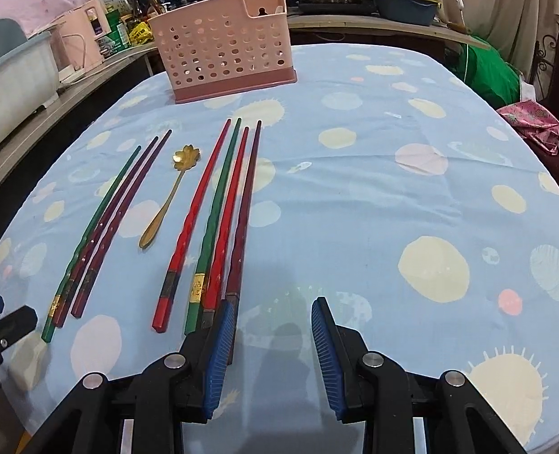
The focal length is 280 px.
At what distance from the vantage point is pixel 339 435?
9.8 centimetres

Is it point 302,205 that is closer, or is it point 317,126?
point 302,205

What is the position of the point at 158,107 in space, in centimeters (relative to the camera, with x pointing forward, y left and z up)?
(38.3, 18.9, 19.0)

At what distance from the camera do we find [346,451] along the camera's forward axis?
0.092 metres

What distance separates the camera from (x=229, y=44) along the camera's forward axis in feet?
1.011

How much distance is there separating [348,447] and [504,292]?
0.415 ft

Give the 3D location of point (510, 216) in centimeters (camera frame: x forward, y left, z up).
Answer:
(16.0, -17.8, 1.0)

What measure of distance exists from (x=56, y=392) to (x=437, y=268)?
260 mm

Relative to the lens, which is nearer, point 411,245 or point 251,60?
point 411,245

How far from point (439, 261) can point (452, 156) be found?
120 millimetres

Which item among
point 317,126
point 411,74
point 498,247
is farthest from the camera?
point 411,74

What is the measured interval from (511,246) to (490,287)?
4.3 cm

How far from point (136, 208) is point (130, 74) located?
724mm

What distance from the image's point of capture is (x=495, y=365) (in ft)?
0.332

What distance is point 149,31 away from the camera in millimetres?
871

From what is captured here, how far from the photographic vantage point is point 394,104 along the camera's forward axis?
28.1 centimetres

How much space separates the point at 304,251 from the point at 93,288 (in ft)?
0.511

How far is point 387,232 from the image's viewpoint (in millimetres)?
169

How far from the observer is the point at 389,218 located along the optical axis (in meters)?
0.176

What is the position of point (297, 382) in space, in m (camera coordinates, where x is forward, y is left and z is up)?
(0.118, -0.009, -0.074)

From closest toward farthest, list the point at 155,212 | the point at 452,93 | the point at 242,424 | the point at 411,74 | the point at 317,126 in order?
the point at 242,424, the point at 155,212, the point at 317,126, the point at 452,93, the point at 411,74

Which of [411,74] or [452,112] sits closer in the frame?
[452,112]

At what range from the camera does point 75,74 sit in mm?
526
